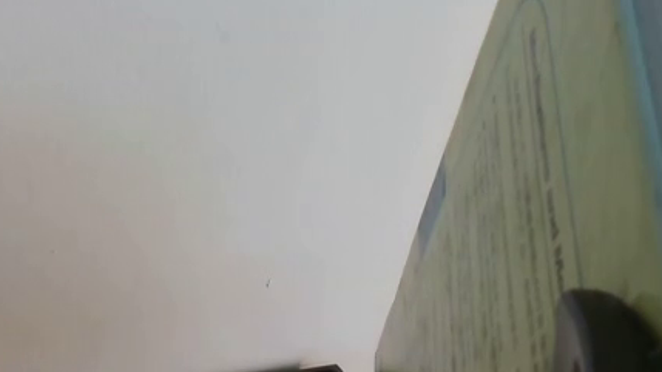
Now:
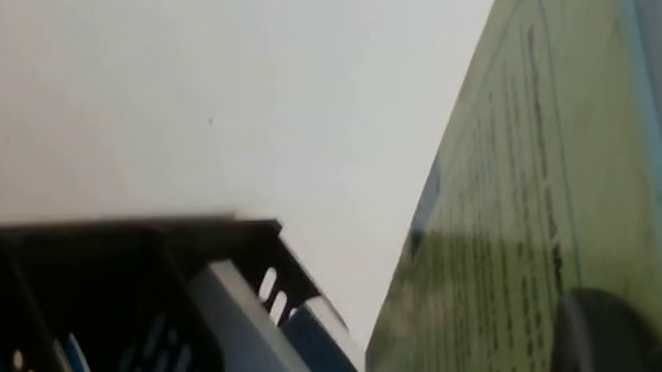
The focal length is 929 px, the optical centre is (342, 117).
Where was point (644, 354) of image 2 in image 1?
on the gripper
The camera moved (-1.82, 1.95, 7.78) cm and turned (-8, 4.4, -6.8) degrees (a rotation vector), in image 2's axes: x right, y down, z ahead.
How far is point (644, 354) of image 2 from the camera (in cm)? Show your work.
Match in image 1: it moves with the camera, so can't triangulate
Depth ≈ 9.1 cm
